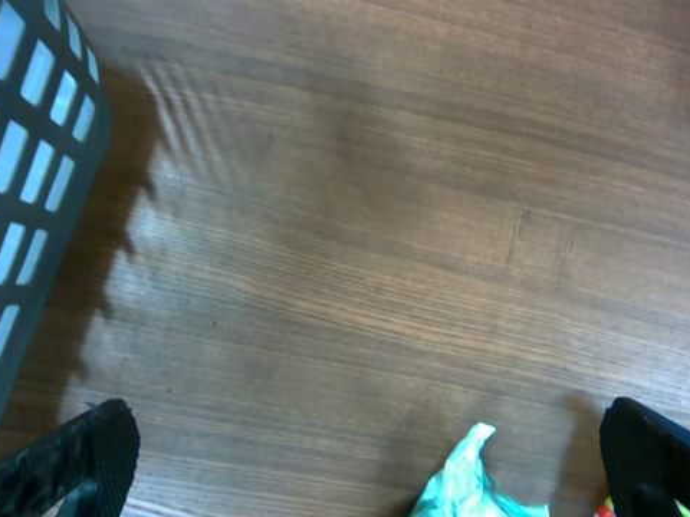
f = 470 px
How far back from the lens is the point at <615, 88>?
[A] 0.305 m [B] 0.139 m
A

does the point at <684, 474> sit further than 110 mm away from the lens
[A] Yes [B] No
B

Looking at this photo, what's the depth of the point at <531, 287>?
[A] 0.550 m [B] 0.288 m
B

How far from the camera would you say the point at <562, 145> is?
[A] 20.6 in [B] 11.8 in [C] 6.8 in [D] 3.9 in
B

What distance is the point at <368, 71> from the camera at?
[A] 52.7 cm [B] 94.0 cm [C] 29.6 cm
C

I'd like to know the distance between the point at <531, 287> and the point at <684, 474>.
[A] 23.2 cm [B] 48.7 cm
A

